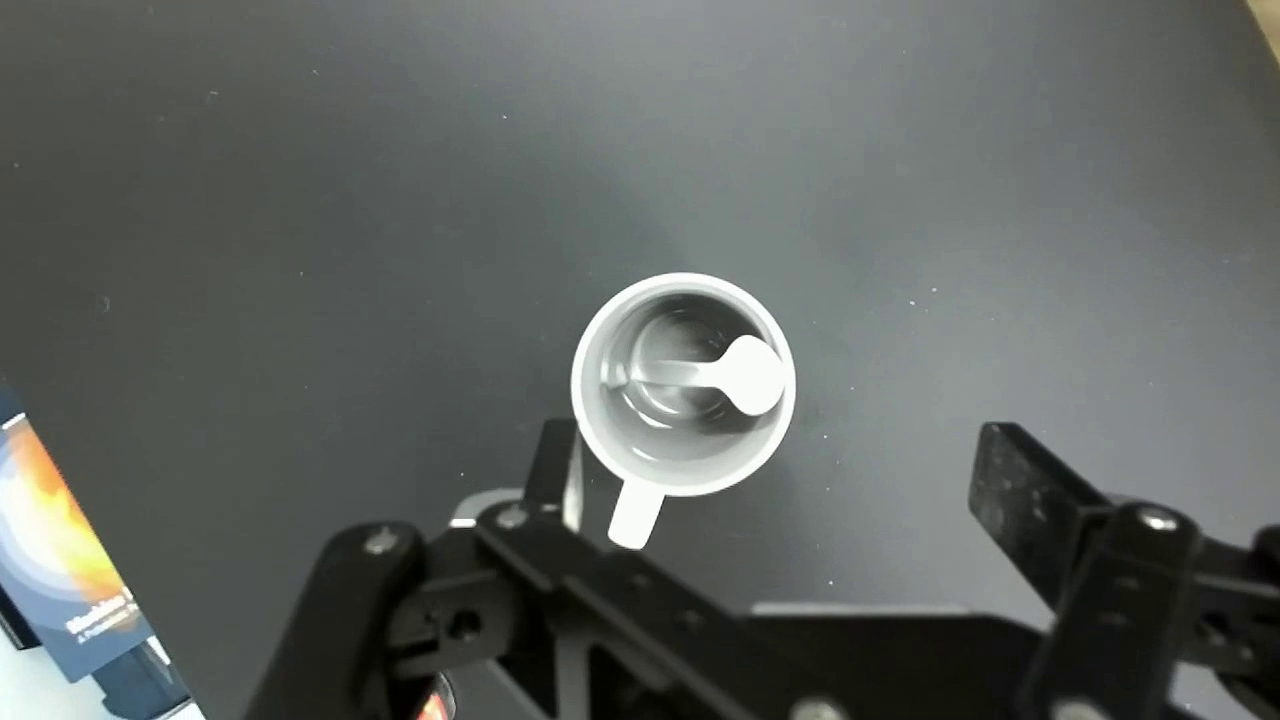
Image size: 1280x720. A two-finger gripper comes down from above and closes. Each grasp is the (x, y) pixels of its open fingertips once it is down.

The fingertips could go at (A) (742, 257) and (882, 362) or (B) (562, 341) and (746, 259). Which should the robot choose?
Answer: B

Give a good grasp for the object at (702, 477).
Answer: [[568, 391], [744, 269]]

